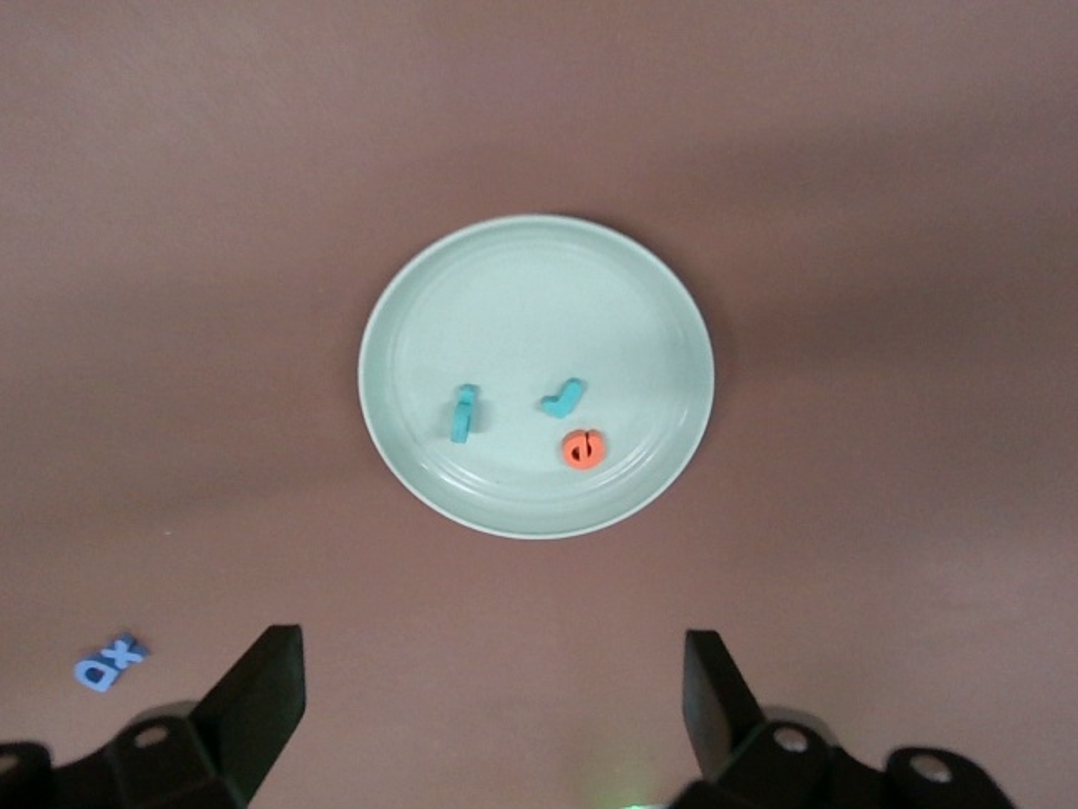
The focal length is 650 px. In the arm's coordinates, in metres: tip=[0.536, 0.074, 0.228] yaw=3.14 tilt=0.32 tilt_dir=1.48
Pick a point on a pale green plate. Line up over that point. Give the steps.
Pale green plate: at (517, 304)
Spot straight below the gripper: (531, 338)
Offset right in the picture ~ -0.007 m
Offset up in the picture ~ 0.021 m
Picture right, in the arm's axes = (cos(yaw), sin(yaw)) = (cos(3.14), sin(3.14)) = (-1.000, 0.002)
Picture up, in the arm's axes = (-sin(yaw), cos(yaw)) = (-0.002, -1.000)
Move = offset right * picture right + offset up * picture up = -0.007 * (-1.000, 0.002) + 0.021 * (-0.002, -1.000) = (0.007, -0.021) m
Goal = tip + move = (0.536, 0.074) + (0.007, -0.021) = (0.543, 0.053) m
Distance to move = sqrt(0.007**2 + (-0.021)**2) = 0.022 m
Lined up already (within 0.02 m)? 0.022 >= 0.02, so no
